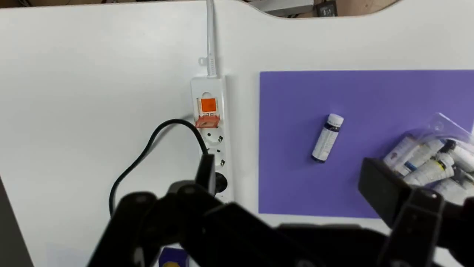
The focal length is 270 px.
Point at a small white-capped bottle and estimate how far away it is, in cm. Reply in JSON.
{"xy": [326, 139], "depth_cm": 41.8}
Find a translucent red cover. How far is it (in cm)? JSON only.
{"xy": [207, 121], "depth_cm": 40.9}
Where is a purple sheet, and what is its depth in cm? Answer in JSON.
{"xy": [289, 111], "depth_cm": 43.0}
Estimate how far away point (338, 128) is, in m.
0.413
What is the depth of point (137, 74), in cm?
43.2
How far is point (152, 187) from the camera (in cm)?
50.5
